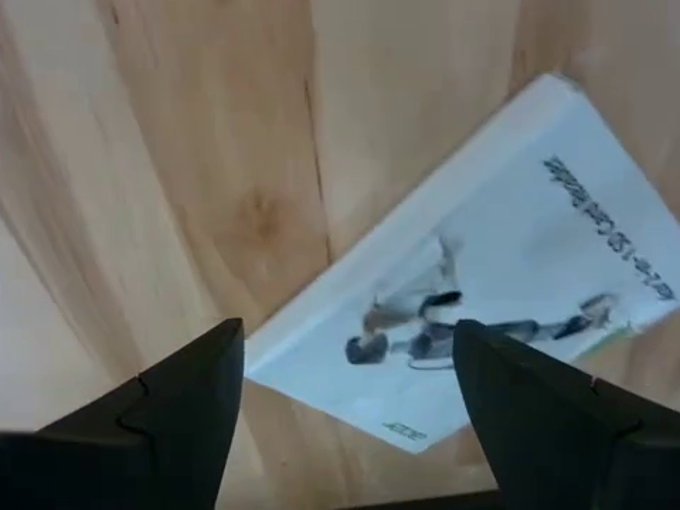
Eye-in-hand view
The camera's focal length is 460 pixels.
- the surface at x=584, y=408 depth from viewpoint (cm): 6.6
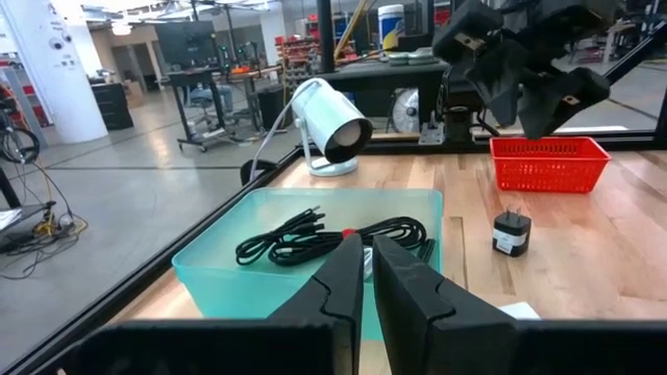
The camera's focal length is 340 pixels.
- the surface at x=292, y=229 depth from viewpoint (cm): 45.5
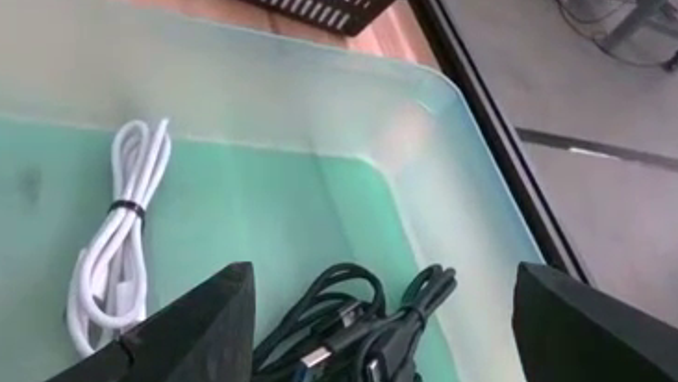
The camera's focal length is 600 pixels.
- the surface at x=289, y=15 depth from viewpoint (cm): 40.0
